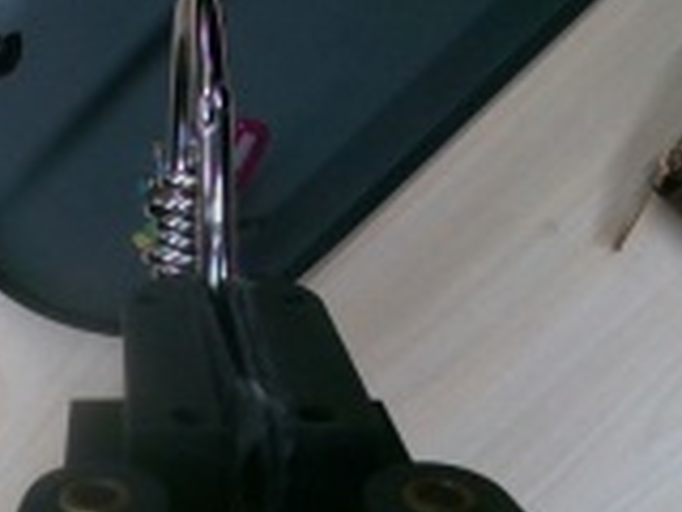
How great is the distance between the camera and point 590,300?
1.142ft

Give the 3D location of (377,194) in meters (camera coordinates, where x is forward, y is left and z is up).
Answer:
(0.326, -0.010, 0.021)

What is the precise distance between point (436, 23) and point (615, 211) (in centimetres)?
9.0

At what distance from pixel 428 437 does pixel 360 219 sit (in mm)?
81

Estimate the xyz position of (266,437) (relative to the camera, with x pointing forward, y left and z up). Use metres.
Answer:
(0.082, 0.007, -0.016)

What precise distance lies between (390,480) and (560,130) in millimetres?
281

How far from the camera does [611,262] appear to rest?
349 mm

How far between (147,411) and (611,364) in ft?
0.959

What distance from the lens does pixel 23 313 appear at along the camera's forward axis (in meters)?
0.307

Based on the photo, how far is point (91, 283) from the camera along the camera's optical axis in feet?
1.021

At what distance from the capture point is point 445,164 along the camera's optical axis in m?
0.335

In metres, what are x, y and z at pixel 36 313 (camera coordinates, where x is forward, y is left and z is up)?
(0.295, 0.101, -0.019)

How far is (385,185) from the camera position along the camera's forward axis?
32.7 centimetres

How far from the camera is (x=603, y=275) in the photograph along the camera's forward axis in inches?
13.73

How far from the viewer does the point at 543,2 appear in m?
0.338

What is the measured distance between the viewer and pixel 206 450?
0.079m
